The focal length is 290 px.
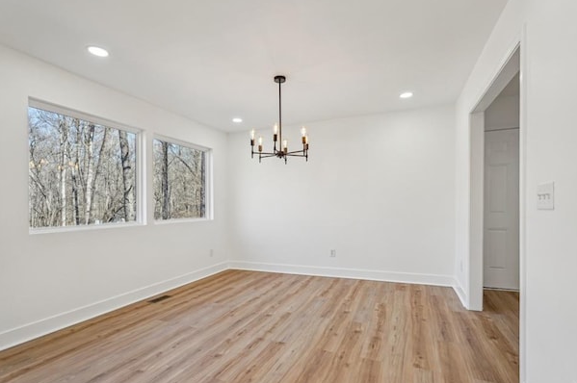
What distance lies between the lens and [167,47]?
2.51 metres

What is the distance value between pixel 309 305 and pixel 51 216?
2866 millimetres

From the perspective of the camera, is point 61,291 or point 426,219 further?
point 426,219

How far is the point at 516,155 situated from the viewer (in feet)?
13.0

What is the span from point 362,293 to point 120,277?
2.99 m

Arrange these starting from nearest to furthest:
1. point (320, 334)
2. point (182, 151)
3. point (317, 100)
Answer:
point (320, 334) < point (317, 100) < point (182, 151)

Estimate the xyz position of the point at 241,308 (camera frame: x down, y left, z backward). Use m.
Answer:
(1.34, 0.54, -3.33)

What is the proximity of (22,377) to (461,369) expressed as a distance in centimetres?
310

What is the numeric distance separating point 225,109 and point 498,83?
3.18 meters

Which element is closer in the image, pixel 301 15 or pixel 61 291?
pixel 301 15

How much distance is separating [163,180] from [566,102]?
14.1ft

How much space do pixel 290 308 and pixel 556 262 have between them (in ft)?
8.34

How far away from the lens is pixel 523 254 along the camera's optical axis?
1674 millimetres

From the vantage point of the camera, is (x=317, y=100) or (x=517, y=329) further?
(x=317, y=100)

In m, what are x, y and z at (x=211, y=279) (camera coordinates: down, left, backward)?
(1.41, 1.24, -4.65)

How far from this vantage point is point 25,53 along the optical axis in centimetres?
260

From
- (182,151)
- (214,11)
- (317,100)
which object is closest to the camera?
(214,11)

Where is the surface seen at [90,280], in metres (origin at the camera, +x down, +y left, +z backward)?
(0.95, 2.11, -3.10)

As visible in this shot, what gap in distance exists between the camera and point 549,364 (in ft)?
4.50

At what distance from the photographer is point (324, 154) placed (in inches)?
189

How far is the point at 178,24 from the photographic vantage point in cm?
218

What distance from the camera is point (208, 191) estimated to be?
16.8 feet

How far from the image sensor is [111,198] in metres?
3.50
